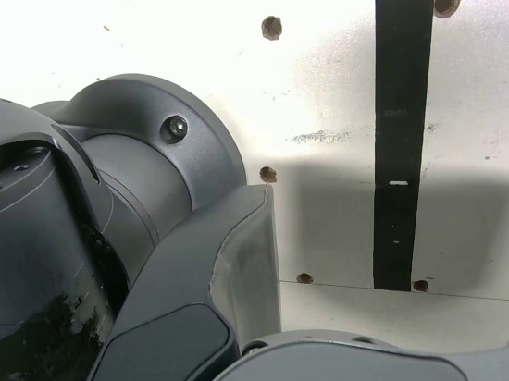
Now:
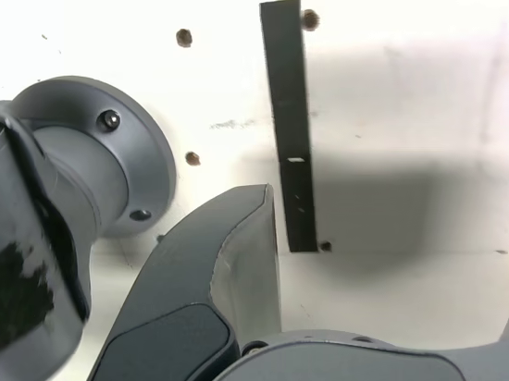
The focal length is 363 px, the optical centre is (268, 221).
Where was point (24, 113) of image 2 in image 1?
[81, 118]
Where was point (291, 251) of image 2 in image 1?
[376, 287]
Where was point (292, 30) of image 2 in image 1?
[419, 18]
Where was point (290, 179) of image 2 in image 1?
[387, 206]
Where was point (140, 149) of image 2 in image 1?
[208, 163]
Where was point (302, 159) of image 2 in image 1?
[406, 182]
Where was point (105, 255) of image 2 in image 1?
hidden
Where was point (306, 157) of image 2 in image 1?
[413, 181]
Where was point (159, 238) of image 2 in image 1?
hidden
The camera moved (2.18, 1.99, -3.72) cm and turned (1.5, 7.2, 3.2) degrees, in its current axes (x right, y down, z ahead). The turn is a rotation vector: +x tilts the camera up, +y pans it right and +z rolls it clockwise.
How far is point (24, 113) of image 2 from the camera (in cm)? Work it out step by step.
Same point in image 1: (81, 118)
Lens distortion: small
With the camera's turn undone = (81, 118) rotated by (-1.5, -7.2, -3.2) degrees = (15, 133)
Disparity in y = 133 − 113 = 20 px
Pixels from centre = 133 − 221 = -88 px
Depth = (focal length × move down − pixels from centre × move ahead) ÷ disparity = (363 × 1.99 − (-88) × (-3.72)) ÷ 20 = (722.37 − 327.36) ÷ 20 = 395.01 ÷ 20 = 19.8 cm
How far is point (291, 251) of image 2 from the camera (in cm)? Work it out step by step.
Same point in image 1: (376, 287)
Lens distortion: small
With the camera's turn undone = (376, 287) rotated by (-1.5, -7.2, -3.2) degrees = (332, 290)
Disparity in x = 332 − 291 = 41 px
Pixels from centre = 332 − 268 = 64 px
Depth = (focal length × move right − pixels from centre × move ahead) ÷ disparity = (363 × 2.18 − 64 × (-3.72)) ÷ 41 = (791.34 − (-238.08)) ÷ 41 = 1029.42 ÷ 41 = 25.1 cm
